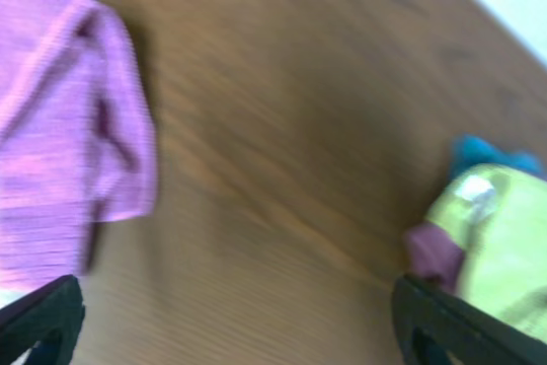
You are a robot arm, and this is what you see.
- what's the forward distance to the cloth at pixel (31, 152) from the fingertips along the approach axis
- 5.4 inches
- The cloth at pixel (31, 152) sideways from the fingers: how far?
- left 5.4 inches
